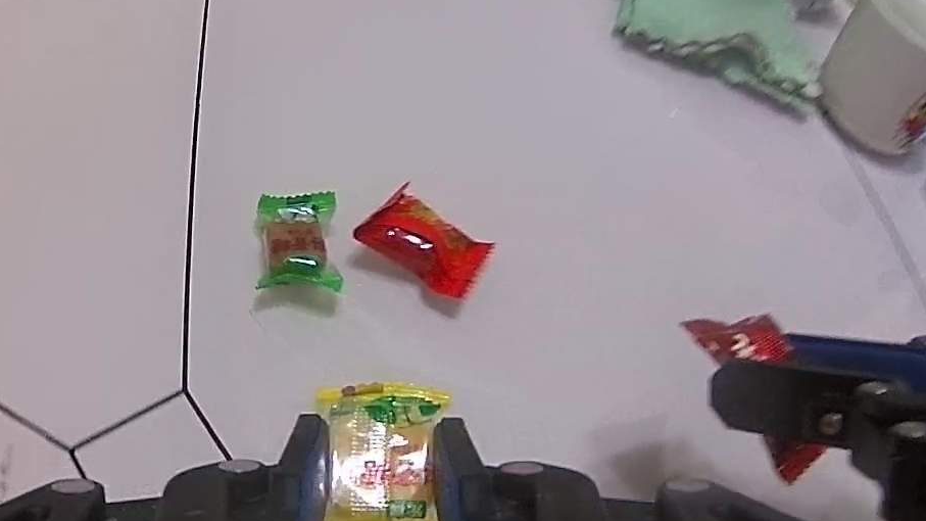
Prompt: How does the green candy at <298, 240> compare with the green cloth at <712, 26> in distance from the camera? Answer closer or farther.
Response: Closer

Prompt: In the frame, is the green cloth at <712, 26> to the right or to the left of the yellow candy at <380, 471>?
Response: Right

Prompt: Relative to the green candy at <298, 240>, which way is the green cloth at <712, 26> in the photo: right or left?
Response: Right

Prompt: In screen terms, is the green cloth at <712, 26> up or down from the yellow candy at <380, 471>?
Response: Up

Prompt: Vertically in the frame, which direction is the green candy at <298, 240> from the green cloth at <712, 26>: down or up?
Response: Down

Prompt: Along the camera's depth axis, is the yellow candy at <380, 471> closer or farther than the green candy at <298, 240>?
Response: Closer

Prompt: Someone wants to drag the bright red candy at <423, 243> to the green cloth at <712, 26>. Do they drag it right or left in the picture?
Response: Right

